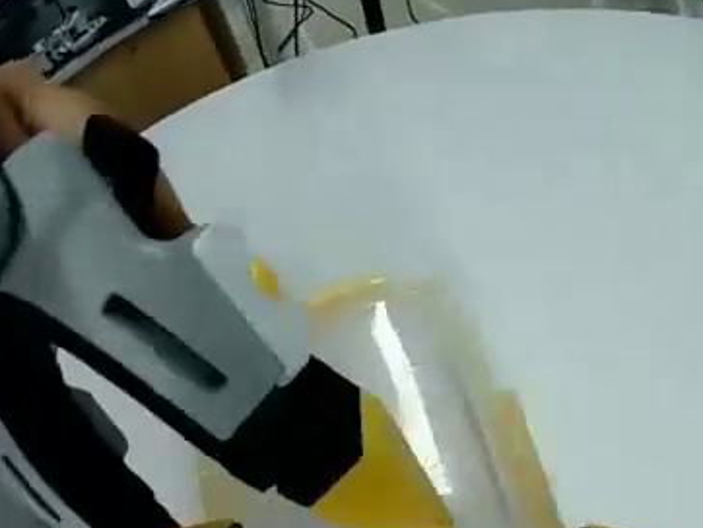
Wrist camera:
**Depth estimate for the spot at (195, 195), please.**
35.2 cm

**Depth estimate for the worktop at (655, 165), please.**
25.5 cm

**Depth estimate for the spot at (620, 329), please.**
19.1 cm

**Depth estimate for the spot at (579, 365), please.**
18.6 cm

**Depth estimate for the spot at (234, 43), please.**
186.2 cm

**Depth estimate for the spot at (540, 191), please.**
26.1 cm

